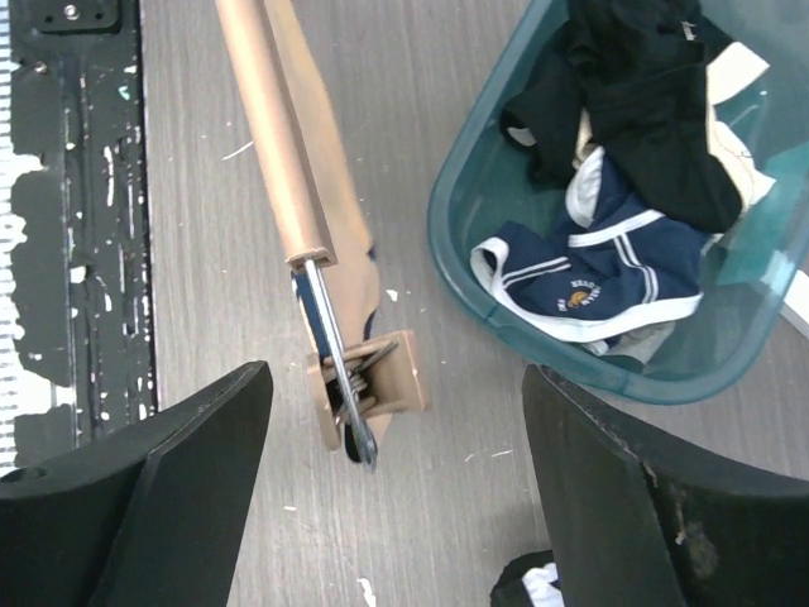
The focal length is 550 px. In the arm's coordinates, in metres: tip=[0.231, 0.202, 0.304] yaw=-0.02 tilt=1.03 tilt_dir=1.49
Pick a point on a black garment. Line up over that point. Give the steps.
Black garment: at (636, 62)
Spot straight below the gripper: (393, 376)
Offset right in the picture ≈ 0.174 m
Offset up in the picture ≈ 0.211 m
Picture right, in the arm's axes = (cos(yaw), sin(yaw)) = (cos(-0.02), sin(-0.02)) = (1.000, -0.020)
Picture up, in the arm's axes = (-sin(yaw), cos(yaw)) = (0.020, 1.000)
Move = offset right × picture right + offset up × picture up = 0.174 × (1.000, -0.020) + 0.211 × (0.020, 1.000) = (0.178, 0.208) m
Target = tip + move = (0.231, 0.202) + (0.178, 0.208) = (0.409, 0.410) m
Distance to move = √(0.178² + 0.208²) = 0.274 m
Already lined up (within 0.02 m)? 0.274 ≥ 0.02, so no
